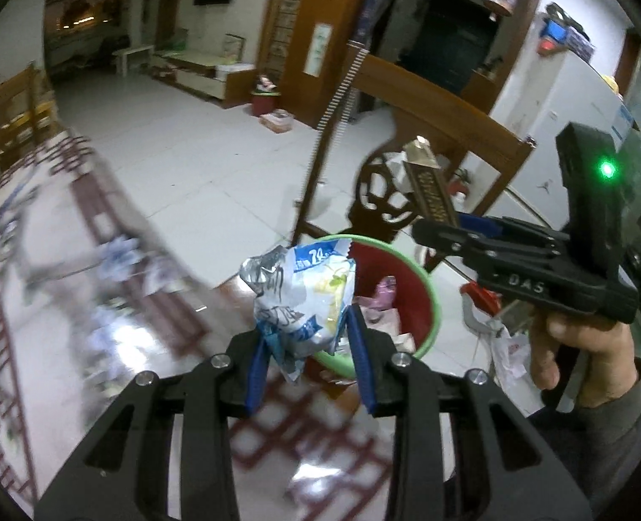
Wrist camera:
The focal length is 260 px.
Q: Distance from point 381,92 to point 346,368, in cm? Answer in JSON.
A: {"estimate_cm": 48.7}
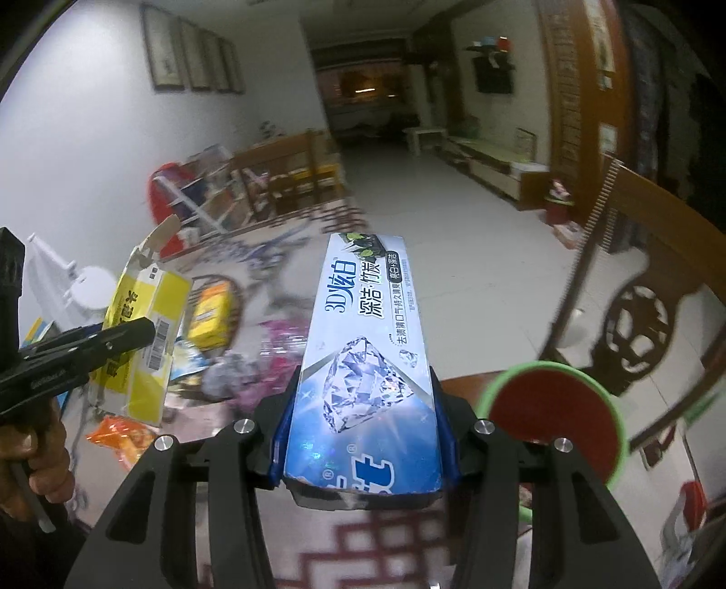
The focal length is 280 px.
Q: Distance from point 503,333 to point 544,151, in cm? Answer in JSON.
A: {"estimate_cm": 197.4}
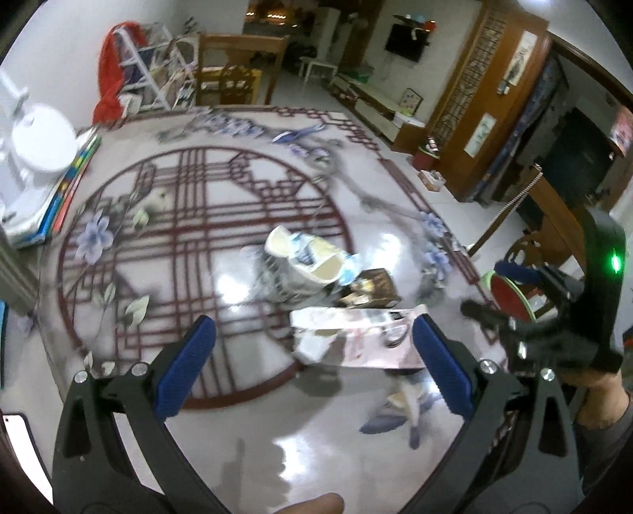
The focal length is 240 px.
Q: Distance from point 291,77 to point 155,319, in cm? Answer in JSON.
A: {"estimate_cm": 479.1}
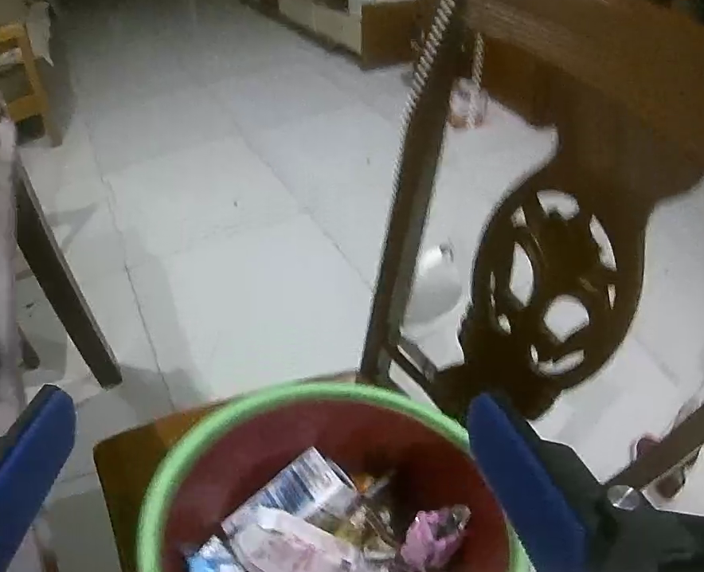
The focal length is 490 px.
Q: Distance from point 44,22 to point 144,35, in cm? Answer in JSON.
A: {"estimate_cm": 78.6}
